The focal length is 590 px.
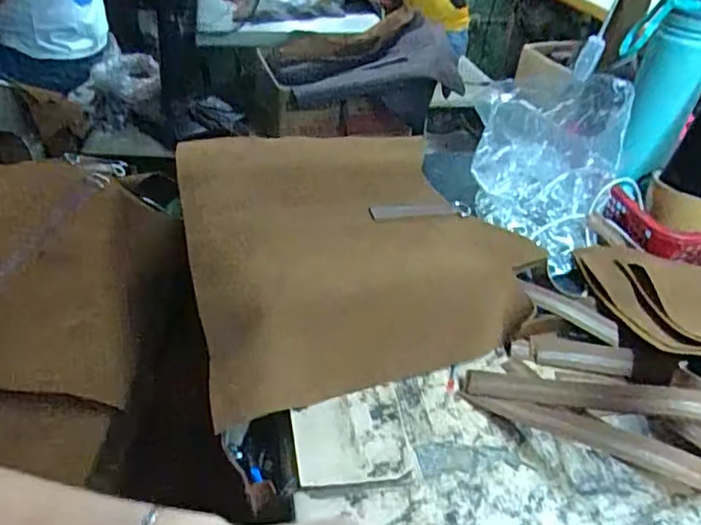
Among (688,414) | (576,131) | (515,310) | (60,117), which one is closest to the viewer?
(688,414)

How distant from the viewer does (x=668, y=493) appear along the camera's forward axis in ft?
1.43

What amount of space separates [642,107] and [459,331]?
41.0 centimetres

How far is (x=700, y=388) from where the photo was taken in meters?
0.43

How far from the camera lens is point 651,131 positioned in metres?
0.72

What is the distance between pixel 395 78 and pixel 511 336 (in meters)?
1.05

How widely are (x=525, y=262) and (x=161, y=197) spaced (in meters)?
0.56

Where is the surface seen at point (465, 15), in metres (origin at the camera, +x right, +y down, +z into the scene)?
(0.424, -0.914, 2.179)

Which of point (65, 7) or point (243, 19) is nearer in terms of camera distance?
point (243, 19)

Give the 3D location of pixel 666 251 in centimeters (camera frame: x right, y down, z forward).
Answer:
(33.3, -1.1, 62.1)

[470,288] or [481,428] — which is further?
[470,288]

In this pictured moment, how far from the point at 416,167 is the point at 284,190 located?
16.0cm

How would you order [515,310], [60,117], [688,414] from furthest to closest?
1. [60,117]
2. [515,310]
3. [688,414]

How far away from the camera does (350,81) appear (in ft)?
4.71

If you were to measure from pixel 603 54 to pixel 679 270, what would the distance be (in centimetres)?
35.8

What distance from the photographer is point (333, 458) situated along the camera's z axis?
42.8cm

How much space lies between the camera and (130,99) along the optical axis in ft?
5.07

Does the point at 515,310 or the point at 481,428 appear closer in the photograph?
the point at 481,428

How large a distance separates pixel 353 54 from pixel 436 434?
1.31 meters

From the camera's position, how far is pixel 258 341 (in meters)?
0.48

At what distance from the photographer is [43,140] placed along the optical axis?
134.4 centimetres

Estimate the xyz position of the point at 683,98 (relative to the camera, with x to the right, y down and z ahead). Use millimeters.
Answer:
(396, -196, 701)

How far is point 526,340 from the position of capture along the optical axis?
55.2 centimetres
